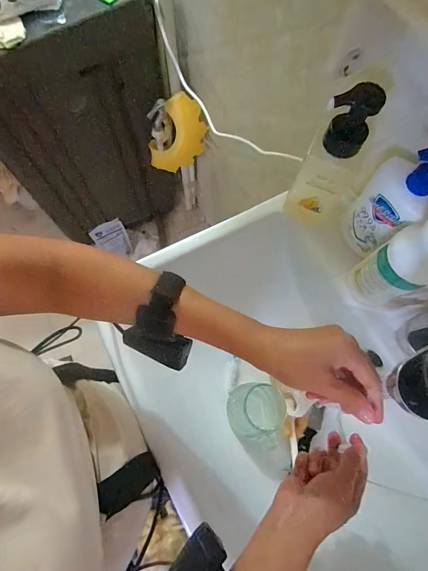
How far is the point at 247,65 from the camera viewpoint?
61.7 cm

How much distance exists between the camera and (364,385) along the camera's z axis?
0.897 feet

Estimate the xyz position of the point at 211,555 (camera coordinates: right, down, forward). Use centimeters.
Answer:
(-0.2, 24.7, 29.2)

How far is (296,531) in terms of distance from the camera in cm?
29.7

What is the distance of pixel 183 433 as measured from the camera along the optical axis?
1.659ft

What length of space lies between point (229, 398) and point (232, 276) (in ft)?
0.677

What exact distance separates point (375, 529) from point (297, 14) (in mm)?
740

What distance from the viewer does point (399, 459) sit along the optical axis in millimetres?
465

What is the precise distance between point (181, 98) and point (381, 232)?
0.704 m

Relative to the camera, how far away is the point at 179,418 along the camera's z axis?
20.38 inches

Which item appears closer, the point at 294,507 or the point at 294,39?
the point at 294,507

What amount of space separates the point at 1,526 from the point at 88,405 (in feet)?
0.581

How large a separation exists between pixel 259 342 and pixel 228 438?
0.293m

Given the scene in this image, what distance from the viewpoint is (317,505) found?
309mm

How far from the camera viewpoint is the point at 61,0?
2.112ft

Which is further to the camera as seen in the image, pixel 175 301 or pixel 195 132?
pixel 195 132

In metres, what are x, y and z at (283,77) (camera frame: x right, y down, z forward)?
(0.118, -0.353, 0.531)

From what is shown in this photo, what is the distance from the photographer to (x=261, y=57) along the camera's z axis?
56.1 cm

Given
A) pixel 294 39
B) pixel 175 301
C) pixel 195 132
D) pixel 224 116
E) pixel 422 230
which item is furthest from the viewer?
pixel 195 132

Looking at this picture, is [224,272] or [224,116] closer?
[224,272]

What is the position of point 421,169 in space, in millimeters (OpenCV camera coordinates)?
(227, -126, 344)

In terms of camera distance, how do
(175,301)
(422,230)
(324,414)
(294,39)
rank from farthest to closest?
1. (324,414)
2. (294,39)
3. (422,230)
4. (175,301)

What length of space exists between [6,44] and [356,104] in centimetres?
68.2
